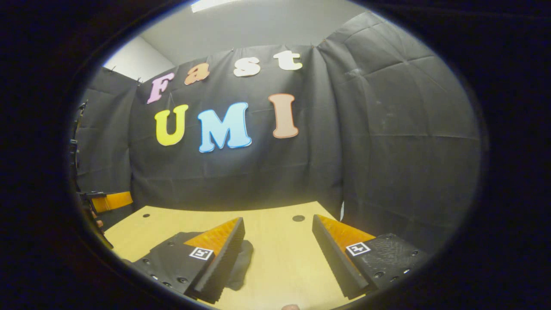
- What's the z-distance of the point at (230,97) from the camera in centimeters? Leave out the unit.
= 75.7
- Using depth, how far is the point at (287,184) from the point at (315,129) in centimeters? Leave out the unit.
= 42.2
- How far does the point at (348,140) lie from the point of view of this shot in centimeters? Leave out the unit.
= 74.3
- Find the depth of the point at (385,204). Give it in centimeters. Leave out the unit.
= 45.4
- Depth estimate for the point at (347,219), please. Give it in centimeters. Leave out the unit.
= 73.2
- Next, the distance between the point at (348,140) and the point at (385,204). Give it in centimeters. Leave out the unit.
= 47.0
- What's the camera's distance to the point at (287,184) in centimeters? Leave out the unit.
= 82.0
